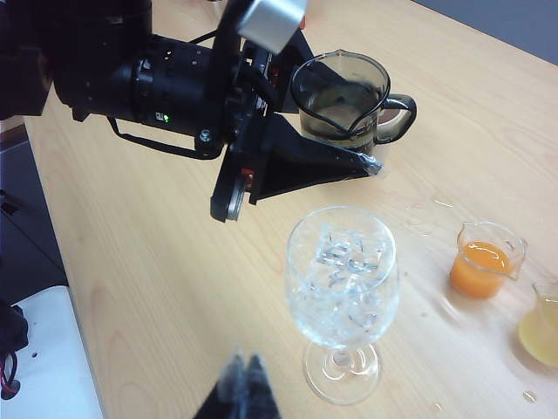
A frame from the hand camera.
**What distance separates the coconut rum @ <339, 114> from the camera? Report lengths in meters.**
0.246 m.

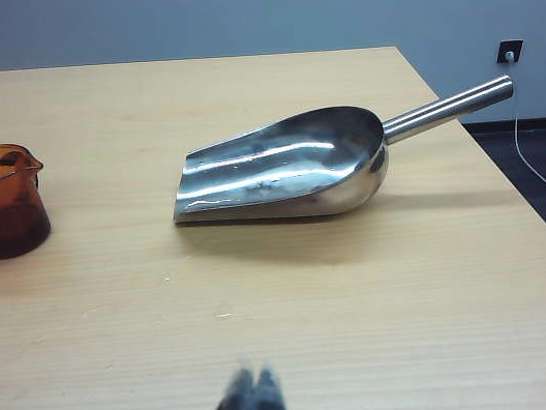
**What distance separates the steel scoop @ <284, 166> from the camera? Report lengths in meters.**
0.381 m.

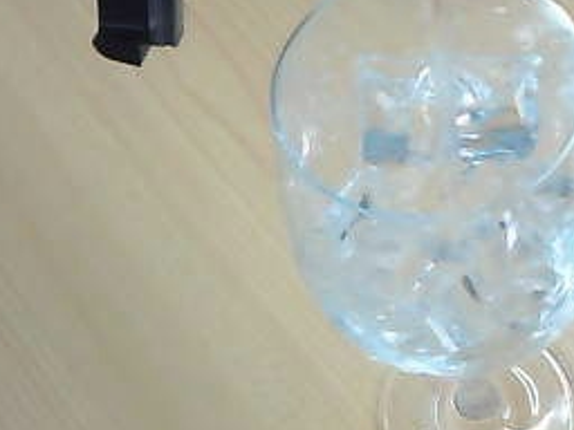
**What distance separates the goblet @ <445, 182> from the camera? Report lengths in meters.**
0.222 m.

